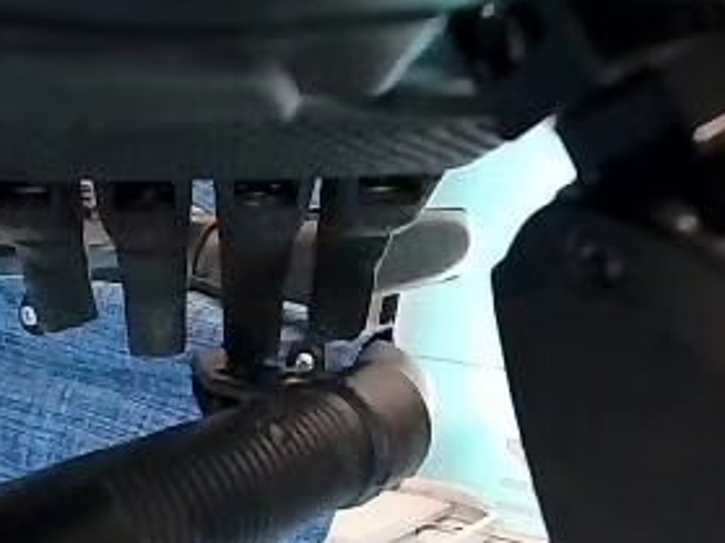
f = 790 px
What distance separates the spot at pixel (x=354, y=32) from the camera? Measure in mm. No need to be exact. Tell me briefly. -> I'd say 60mm.
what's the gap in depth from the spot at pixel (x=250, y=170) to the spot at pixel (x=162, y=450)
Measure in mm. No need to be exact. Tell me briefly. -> Just about 21mm.
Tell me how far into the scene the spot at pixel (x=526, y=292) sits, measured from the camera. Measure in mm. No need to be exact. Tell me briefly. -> It's 78mm away.
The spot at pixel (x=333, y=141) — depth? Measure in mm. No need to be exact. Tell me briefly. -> 74mm from the camera.
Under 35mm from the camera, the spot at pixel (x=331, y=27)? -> Nope.
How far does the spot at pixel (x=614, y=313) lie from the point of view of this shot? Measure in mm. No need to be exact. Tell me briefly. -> Depth: 71mm.
